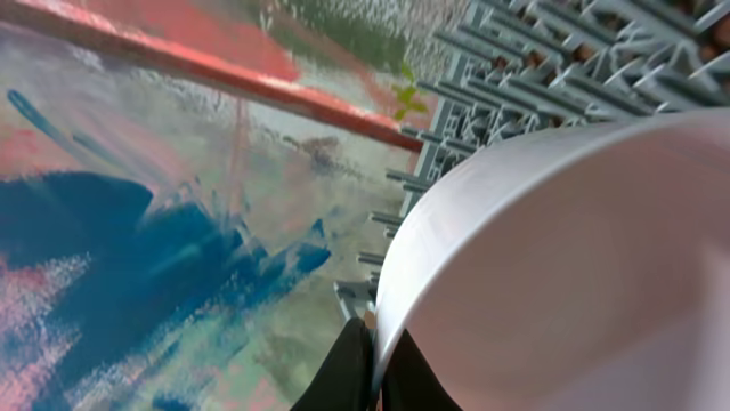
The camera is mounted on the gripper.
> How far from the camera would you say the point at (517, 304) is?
Seen from the camera, the point at (517, 304) lies at a depth of 133 mm.
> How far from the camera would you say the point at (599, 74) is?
Seen from the camera, the point at (599, 74) lies at a depth of 278 mm.
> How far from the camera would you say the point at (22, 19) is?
Seen from the camera, the point at (22, 19) lies at a depth of 399 mm.
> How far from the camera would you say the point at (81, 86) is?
Seen from the camera, the point at (81, 86) lies at a depth of 432 mm.
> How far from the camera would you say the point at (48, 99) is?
Seen from the camera, the point at (48, 99) lies at a depth of 427 mm.
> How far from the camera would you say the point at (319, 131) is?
Seen from the camera, the point at (319, 131) lies at a depth of 525 mm.
